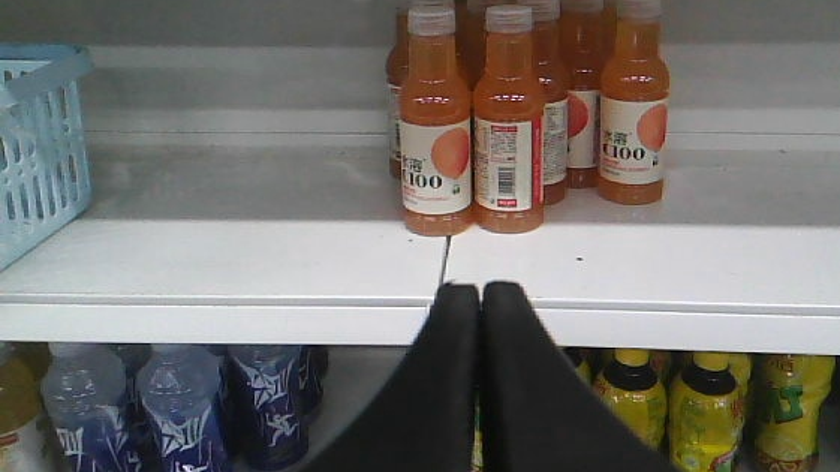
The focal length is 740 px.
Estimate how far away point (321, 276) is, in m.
0.595
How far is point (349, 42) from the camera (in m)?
0.845
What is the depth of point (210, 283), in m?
0.586
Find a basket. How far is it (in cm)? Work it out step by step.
Pixel: (45, 171)
Edge pixels: (45, 47), (45, 237)
Apparent span = 237 - 47 = 190 px
True span ≈ 17.5 cm
Distance from the camera = focal length · true span / apparent span = 740 · 17.5 / 190 = 68.2 cm
